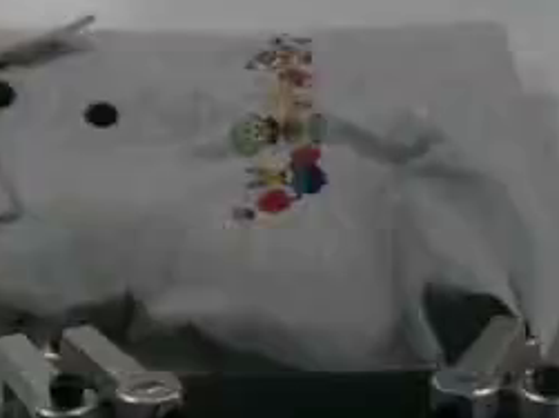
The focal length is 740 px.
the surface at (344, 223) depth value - 25.7 centimeters
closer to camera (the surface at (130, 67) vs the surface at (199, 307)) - The surface at (199, 307)
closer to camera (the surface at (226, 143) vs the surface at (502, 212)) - The surface at (502, 212)
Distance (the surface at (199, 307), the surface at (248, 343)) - 1.8 centimeters
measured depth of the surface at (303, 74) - 34.3 centimeters
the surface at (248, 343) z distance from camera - 22.0 centimeters
